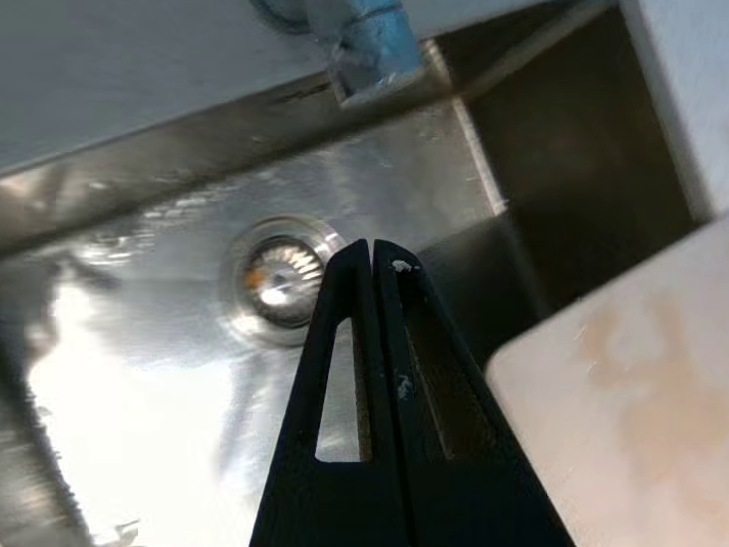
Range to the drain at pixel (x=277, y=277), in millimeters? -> 601 millimeters.
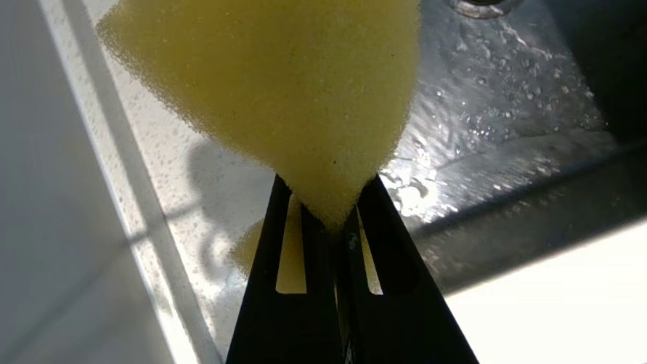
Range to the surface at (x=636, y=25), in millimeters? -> 592 millimeters.
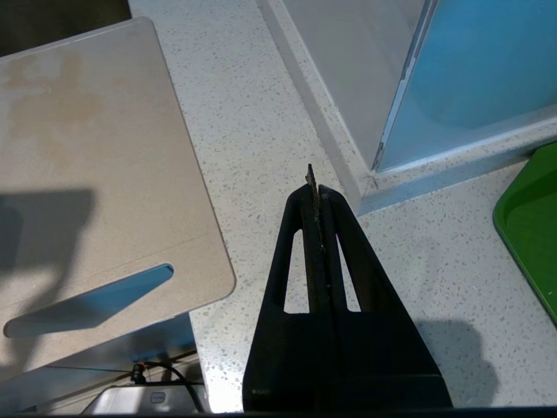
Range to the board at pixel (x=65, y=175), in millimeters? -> 383 millimeters.
